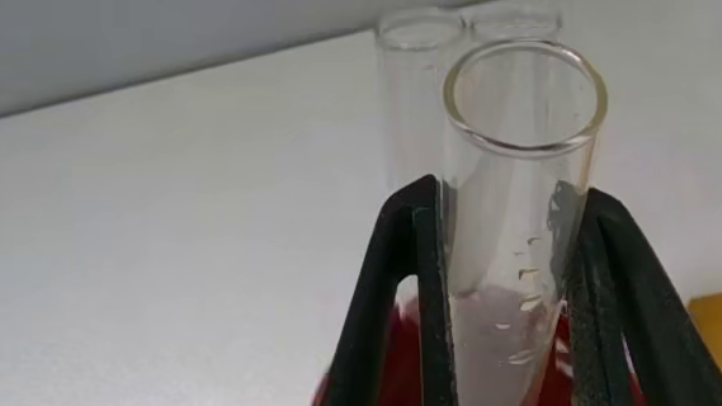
How far does the camera sit from the surface at (242, 300)? A rough figure will do. Estimated at 13 inches.
In this photo, does the surface at (628, 178) lie less than 16 inches from the point the shot was taken from? Yes
If I'm looking through this camera, how far away is the surface at (676, 349)? A rough figure will do. Around 4 inches.
Tell which is farther away: the surface at (293, 387) or the surface at (284, 107). the surface at (284, 107)
The surface at (259, 164) — depth? A rough figure will do. Its depth is about 14 inches.
Compute the depth of the surface at (320, 212) in camera coordinates. A rough figure will do. Approximately 13 inches.
Estimate, in the real 3D scene, the distance from the surface at (676, 349) to the surface at (628, 178). A rough figure will do. It's about 9 inches.
